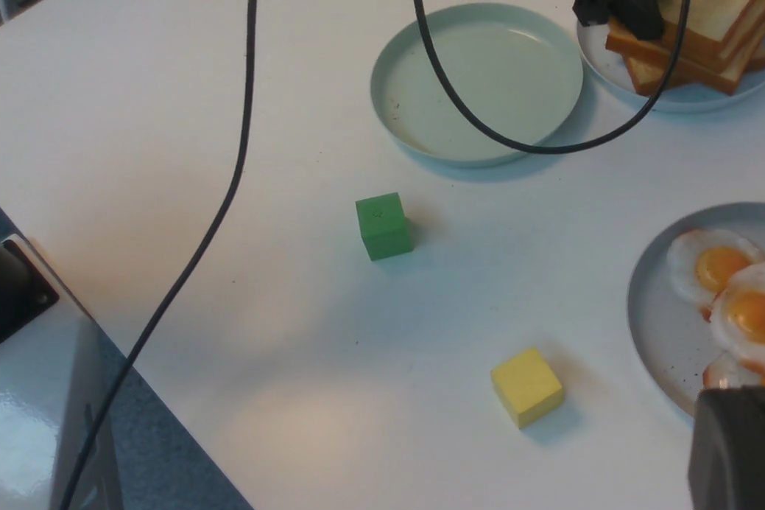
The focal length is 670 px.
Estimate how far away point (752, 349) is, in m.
0.448
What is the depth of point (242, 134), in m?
0.572
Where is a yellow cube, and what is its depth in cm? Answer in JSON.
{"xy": [527, 385], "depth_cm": 43.0}
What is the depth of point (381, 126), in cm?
59.2
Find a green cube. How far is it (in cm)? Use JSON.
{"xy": [383, 223], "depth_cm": 49.6}
